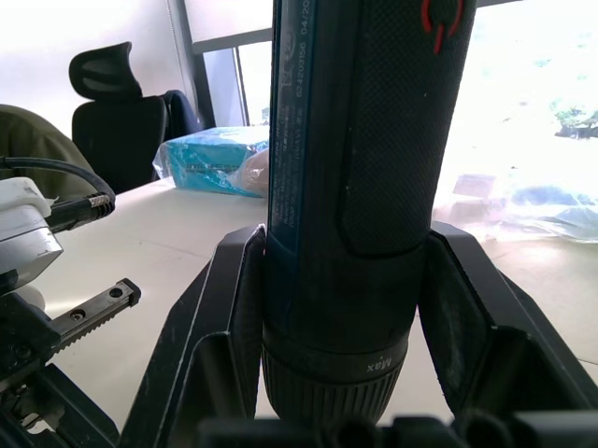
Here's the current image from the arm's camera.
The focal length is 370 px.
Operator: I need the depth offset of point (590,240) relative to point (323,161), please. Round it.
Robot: Approximately 0.27 meters.
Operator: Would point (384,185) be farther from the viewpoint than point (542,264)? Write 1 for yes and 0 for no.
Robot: 0
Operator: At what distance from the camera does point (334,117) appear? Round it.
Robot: Approximately 0.06 meters.
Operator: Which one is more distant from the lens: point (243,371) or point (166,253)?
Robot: Point (166,253).
